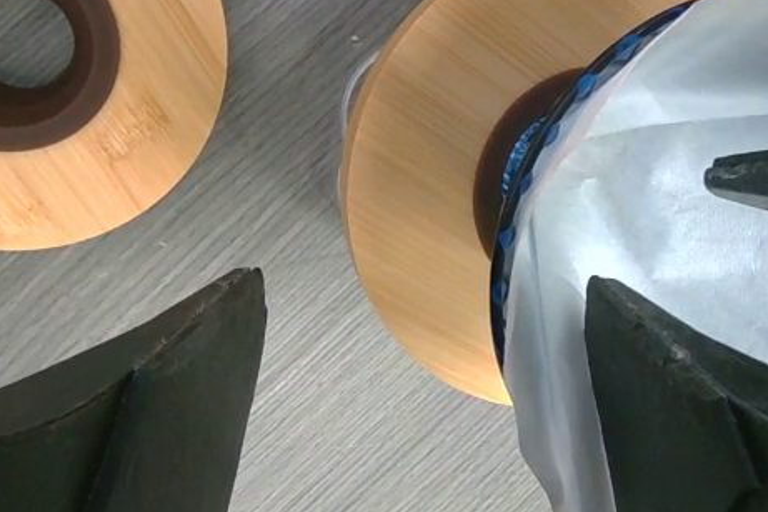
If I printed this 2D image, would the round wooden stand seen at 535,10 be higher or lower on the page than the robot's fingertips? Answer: higher
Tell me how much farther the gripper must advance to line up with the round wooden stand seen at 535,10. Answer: 5.6 centimeters
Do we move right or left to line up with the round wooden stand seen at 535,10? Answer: right
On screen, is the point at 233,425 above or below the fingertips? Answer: below
